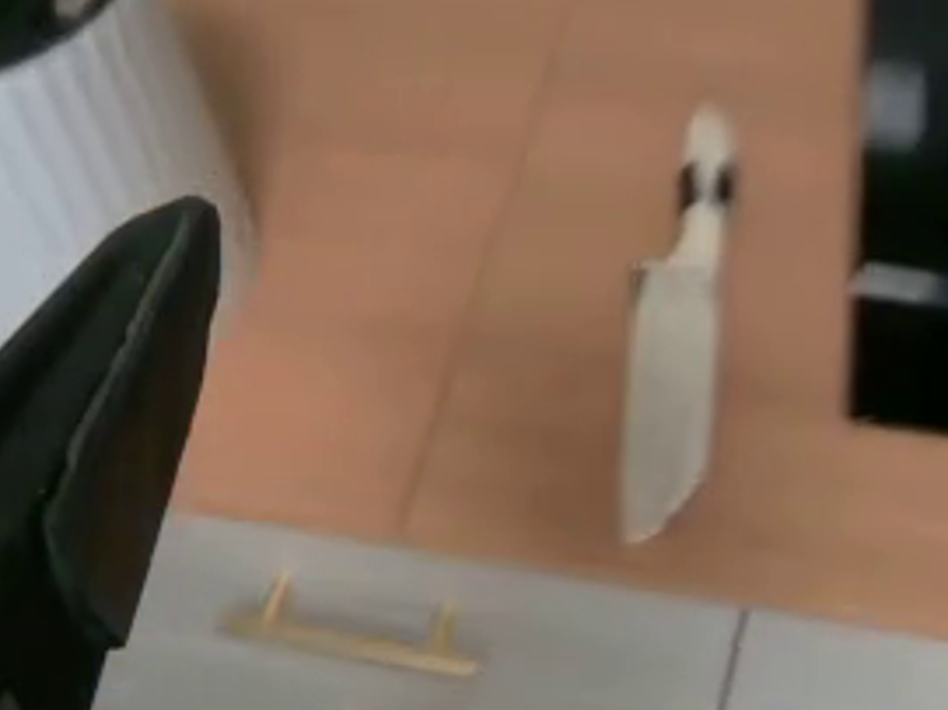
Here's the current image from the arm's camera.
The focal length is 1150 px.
Question: Could you check which is nearer to the camera, the holder at (15, 96) or the knife at (673, 334)?
Answer: holder

Question: The knife at (673, 334) less wide than 3 centimetres? Reply YES or NO.
Answer: NO

Question: What is the Euclidean distance between the knife at (673, 334) and the holder at (15, 96) (centimetres)? Just the number.
Answer: 29.4

